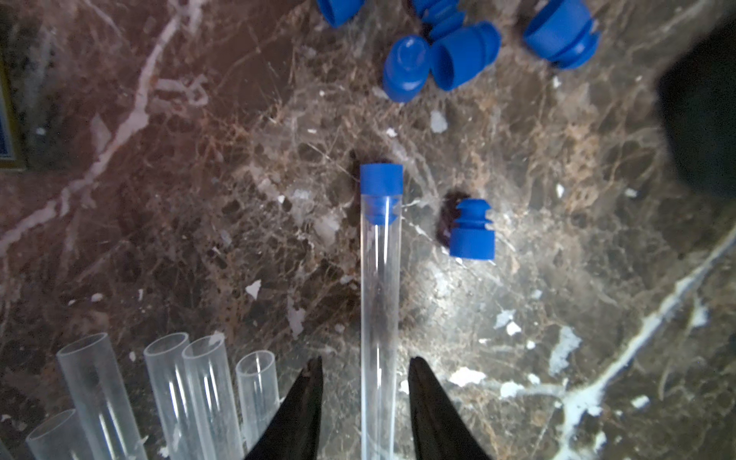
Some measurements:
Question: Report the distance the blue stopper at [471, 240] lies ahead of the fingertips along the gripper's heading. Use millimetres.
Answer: 16 millimetres

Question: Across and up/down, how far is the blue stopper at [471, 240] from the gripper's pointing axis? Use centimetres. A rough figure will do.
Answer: Right: 4 centimetres, then up: 4 centimetres

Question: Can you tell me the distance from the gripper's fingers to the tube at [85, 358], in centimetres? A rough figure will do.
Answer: 12 centimetres

